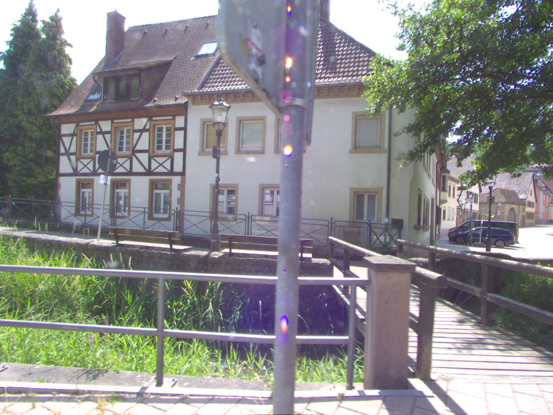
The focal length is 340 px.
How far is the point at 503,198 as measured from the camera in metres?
64.6

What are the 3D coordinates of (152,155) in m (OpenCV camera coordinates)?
(-5.91, -2.37, 16.41)

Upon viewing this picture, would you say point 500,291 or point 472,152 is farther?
point 500,291

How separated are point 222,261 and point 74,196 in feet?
47.5

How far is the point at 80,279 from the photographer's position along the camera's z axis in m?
7.72

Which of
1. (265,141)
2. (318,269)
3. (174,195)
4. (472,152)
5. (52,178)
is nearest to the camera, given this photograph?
(318,269)

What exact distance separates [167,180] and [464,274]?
13.0 m

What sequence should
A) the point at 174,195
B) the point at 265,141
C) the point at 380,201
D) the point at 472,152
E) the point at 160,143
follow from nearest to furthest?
the point at 472,152, the point at 380,201, the point at 265,141, the point at 174,195, the point at 160,143

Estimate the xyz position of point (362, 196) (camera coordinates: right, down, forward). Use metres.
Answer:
(3.51, -0.43, 13.73)

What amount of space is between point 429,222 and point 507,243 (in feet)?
30.8

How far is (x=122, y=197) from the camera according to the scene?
17.2m

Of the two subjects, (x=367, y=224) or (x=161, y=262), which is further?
(x=367, y=224)

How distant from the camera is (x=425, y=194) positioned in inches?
665

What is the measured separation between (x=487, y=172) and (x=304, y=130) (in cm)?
1007

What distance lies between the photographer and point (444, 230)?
133 feet

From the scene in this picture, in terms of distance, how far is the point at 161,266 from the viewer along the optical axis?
7.71 m

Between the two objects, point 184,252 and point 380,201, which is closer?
point 184,252

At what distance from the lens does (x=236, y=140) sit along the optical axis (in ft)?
49.6

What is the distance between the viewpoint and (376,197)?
13521 mm

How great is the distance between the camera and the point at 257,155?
48.7 ft

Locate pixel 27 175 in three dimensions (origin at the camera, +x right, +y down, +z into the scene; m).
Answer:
(-14.38, -1.74, 19.88)

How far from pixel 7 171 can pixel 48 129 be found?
11.1ft

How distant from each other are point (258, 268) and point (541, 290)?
8.38 metres
